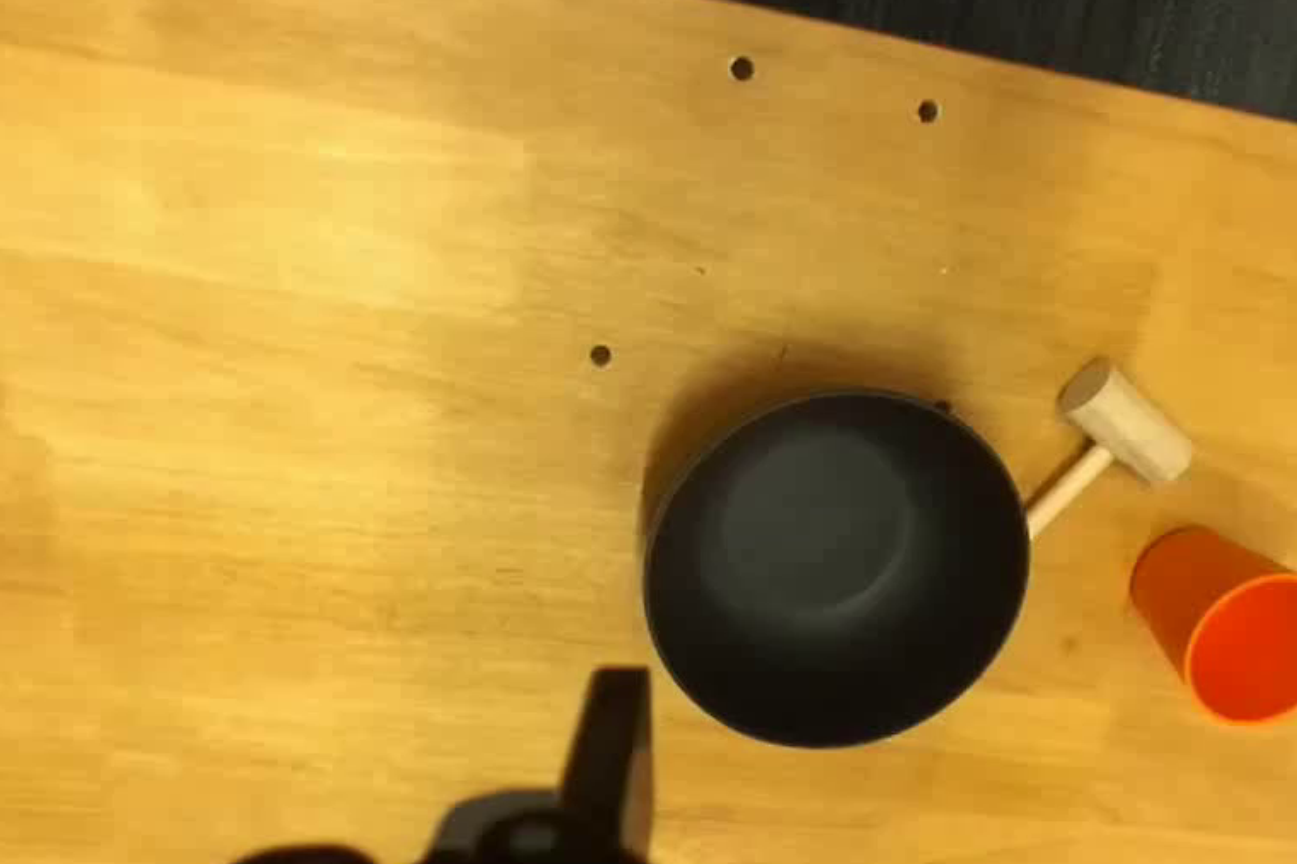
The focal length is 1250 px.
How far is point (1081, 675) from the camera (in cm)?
65.7
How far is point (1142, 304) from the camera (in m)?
0.576
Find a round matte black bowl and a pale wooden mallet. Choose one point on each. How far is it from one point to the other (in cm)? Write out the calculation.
Round matte black bowl: pixel (834, 578), depth ~ 61.0 cm
Pale wooden mallet: pixel (1106, 408), depth ~ 56.6 cm
Difference across the image ~ 14.3 cm
Depth difference = 61.0 - 56.6 = 4.4 cm
Distance = sqrt(difference across the image**2 + depth difference**2) = sqrt(14.3**2 + 4.4**2) = 15.0 cm
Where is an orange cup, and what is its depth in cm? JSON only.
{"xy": [1251, 658], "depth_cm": 61.5}
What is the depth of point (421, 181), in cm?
51.2
